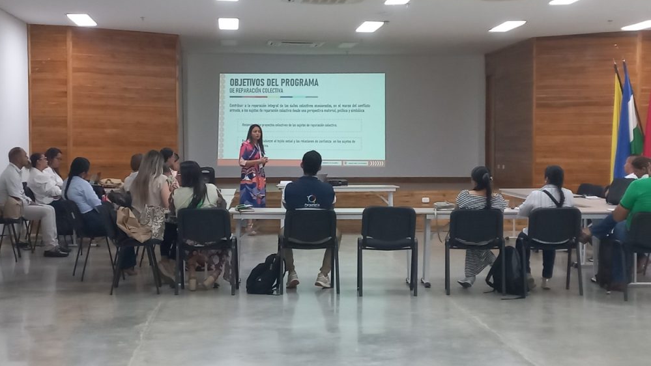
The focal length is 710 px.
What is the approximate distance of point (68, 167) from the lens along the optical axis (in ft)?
35.8

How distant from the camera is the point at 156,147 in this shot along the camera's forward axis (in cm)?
1155

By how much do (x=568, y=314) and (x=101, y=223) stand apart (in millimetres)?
4431

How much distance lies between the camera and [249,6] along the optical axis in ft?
30.8

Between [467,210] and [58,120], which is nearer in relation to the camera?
[467,210]

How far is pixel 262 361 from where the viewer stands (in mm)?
4181

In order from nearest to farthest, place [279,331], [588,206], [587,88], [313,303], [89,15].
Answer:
[279,331] < [313,303] < [588,206] < [89,15] < [587,88]

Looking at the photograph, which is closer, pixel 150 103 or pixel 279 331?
pixel 279 331

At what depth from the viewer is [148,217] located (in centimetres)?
617

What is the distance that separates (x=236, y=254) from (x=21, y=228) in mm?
4436

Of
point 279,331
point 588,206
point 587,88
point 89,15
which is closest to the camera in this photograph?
point 279,331

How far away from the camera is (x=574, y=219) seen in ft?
19.8

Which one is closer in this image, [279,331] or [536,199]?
[279,331]

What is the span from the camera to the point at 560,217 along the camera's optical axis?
19.7 ft

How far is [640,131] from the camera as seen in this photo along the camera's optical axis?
9.55 meters

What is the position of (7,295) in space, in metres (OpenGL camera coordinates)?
(-2.72, -0.97, -6.05)

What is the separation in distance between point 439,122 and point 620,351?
10798mm

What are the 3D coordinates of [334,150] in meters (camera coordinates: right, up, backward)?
(0.17, 0.60, -13.14)

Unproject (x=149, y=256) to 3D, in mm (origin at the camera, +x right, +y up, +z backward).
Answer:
(-1537, -646, -6177)

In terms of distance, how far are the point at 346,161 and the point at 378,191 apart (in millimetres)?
2749

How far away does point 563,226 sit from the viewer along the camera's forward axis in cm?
603

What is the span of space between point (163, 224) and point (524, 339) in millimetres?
3233

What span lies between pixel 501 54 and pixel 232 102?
5.26 metres
